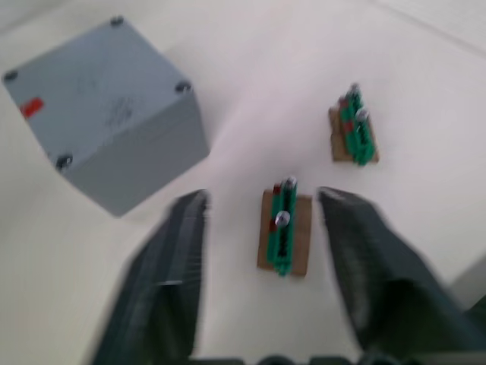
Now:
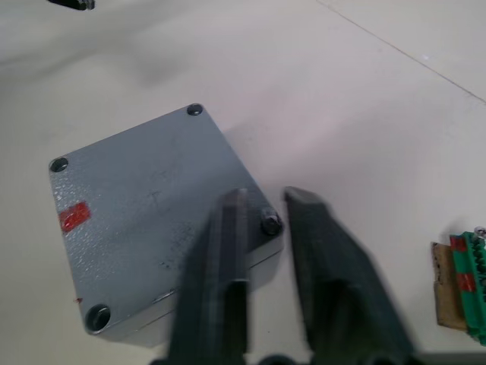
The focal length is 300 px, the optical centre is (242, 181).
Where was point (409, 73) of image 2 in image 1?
out of view
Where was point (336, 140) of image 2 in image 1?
[254, 51]
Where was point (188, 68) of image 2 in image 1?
[120, 13]
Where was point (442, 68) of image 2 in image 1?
out of view
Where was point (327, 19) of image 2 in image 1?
out of view
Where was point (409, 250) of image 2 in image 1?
[315, 119]
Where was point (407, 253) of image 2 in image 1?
[313, 121]
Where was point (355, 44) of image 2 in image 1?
out of view
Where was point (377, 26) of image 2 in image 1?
out of view
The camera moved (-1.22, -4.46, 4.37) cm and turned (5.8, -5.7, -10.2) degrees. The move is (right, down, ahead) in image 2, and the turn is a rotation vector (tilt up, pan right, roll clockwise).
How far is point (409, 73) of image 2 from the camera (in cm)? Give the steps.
Same point in image 1: out of view, so can't triangulate
Estimated depth ≈ 22.2 cm
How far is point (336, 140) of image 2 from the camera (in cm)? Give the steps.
Same point in image 1: (254, 51)
Lens distortion: small
With the camera's turn undone = (254, 51) rotated by (-5.8, 5.7, 10.2) degrees = (303, 91)
Parallax in y = 91 - 140 = -49 px
Pixels from centre = 91 - 181 = -90 px
Depth = (focal length * move down - pixels from centre * move ahead) / parallax = (300 * (-4.46) - (-90) * 4.37) / (-49) = (-1338 - (-393.3)) / (-49) = -944.7 / (-49) = 19.3 cm
